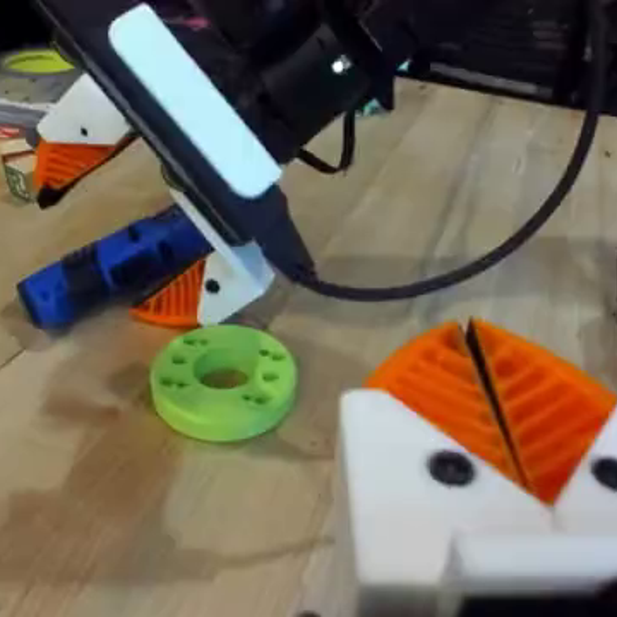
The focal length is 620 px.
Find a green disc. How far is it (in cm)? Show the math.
Location: (223, 376)
Edges: (151, 383), (295, 383)
Apparent size = 295 - 151 = 144 px
Real size ~ 8.5 cm
Depth = focal length * real size / apparent size = 620 * 8.5 / 144 = 36.6 cm
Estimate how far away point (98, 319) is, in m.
0.44
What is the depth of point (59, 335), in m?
0.42
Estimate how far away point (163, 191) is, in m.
0.60
